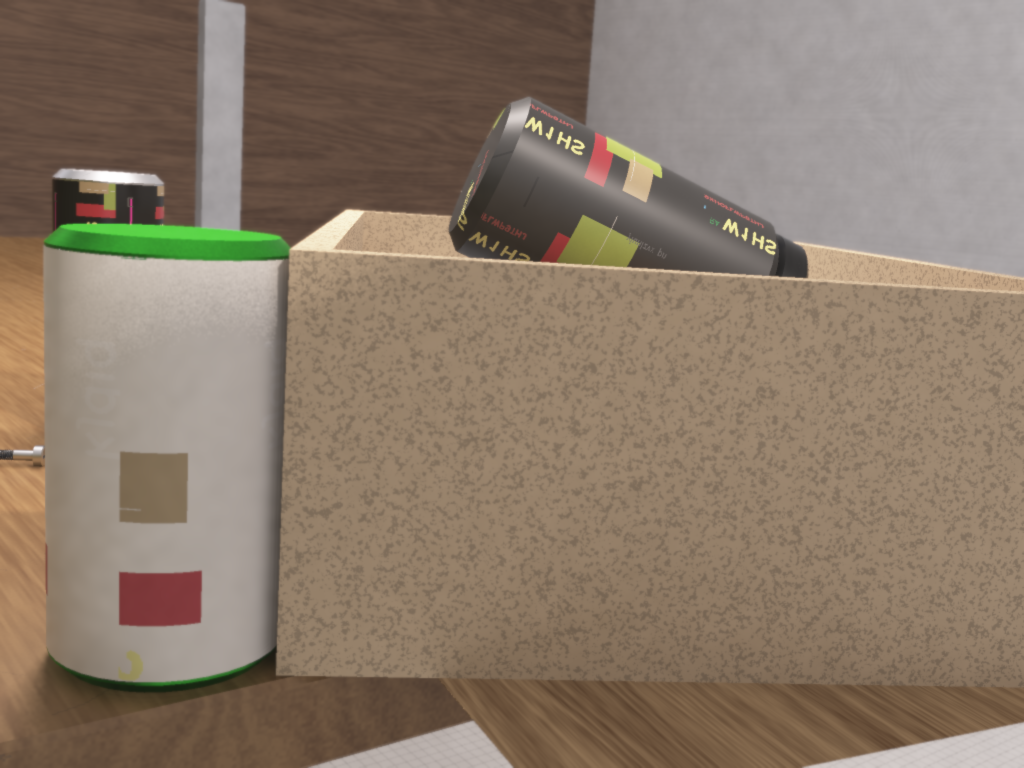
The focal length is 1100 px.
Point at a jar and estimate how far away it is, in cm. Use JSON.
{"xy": [602, 206], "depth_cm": 43.7}
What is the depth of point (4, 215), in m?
3.17
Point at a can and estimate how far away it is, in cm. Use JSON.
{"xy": [163, 452], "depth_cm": 28.1}
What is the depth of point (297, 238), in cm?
385.0
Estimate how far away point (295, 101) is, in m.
3.75
